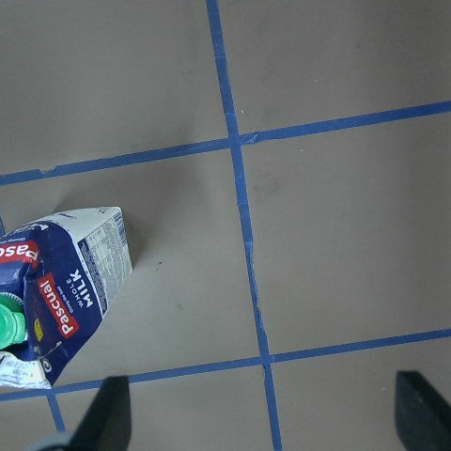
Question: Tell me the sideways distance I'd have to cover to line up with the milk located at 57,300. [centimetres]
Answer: left by 12.6 cm

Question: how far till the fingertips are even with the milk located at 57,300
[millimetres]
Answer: 131 mm

